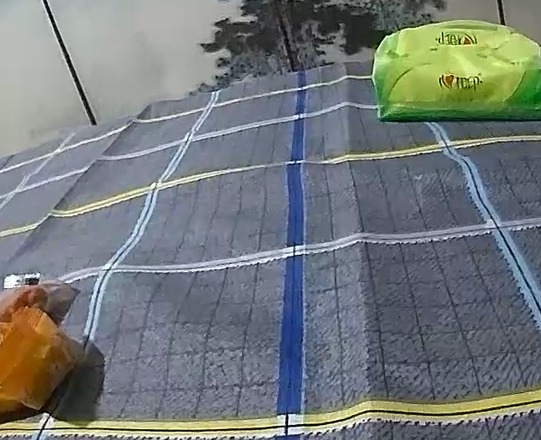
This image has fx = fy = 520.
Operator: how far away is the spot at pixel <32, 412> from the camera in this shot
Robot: Approximately 19.7 centimetres
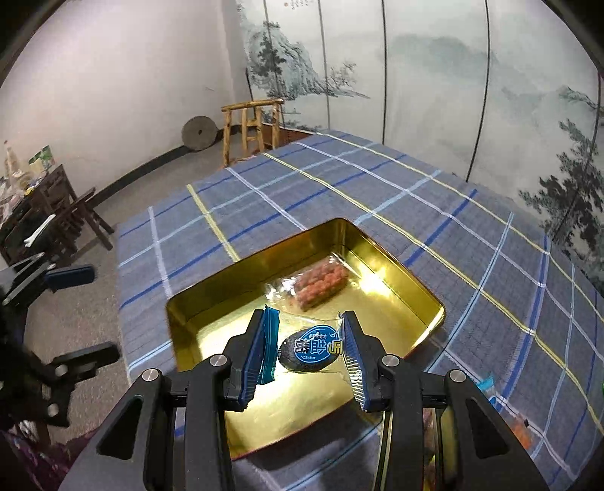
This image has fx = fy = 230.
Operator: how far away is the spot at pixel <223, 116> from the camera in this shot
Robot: Approximately 260.4 centimetres
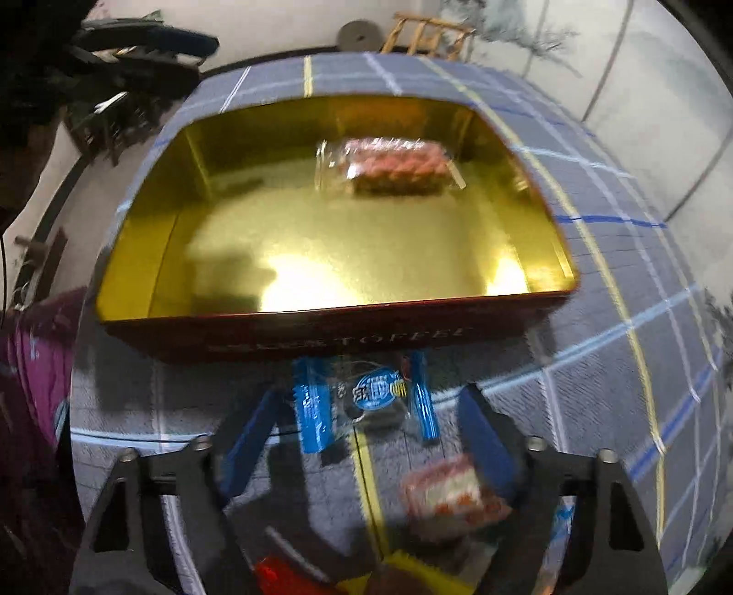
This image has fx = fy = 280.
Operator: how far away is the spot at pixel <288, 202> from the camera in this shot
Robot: Approximately 17.7 centimetres
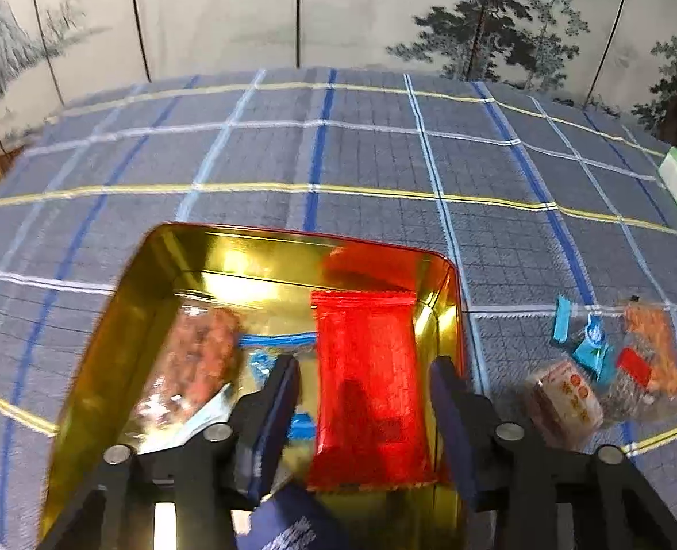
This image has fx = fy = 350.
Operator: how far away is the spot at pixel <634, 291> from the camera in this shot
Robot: Approximately 22.3 centimetres
